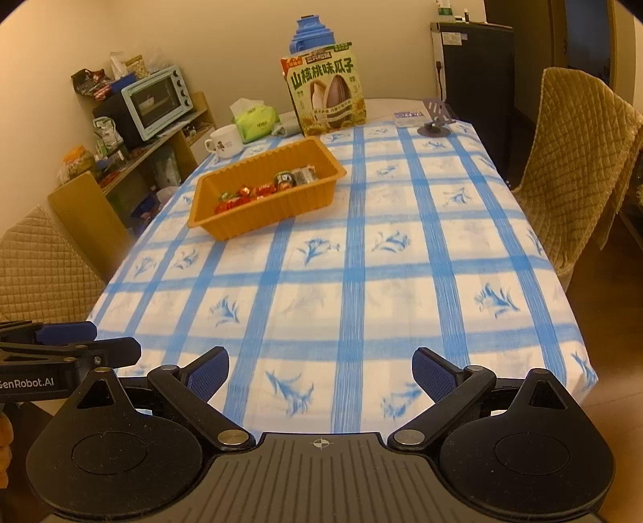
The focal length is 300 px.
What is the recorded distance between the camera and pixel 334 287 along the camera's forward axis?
0.392 meters

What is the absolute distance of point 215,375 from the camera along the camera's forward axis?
10.9cm

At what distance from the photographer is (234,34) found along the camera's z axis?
1086 millimetres

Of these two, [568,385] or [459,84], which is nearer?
[568,385]

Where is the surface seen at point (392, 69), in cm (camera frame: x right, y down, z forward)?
(34.0, -98.3, 114.4)

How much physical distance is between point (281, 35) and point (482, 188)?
50.06 inches

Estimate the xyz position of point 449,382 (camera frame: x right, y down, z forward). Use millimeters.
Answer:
(45, 36, 93)

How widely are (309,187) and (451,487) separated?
1.497ft

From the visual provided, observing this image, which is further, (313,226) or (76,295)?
(76,295)

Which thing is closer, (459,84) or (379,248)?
(379,248)

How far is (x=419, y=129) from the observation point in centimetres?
69.1

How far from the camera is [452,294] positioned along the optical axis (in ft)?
1.126

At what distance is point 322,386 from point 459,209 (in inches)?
13.70

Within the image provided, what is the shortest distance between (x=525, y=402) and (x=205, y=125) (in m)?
1.776

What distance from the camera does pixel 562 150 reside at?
63.7 centimetres

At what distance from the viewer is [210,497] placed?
0.126ft

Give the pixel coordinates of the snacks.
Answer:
(265,189)

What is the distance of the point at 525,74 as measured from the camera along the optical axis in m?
1.834

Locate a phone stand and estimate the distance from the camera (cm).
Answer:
(436,121), 61.8 cm
